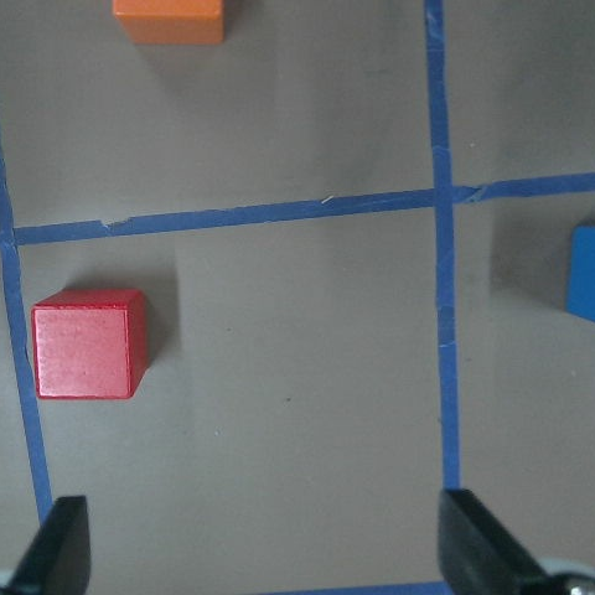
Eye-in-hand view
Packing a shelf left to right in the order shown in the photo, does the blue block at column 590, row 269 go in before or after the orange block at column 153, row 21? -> after
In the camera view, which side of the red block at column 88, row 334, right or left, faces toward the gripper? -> right
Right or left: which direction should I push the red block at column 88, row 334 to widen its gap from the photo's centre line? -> left
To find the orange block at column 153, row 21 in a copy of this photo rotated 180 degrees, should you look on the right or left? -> right
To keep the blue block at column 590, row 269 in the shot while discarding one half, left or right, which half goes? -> left
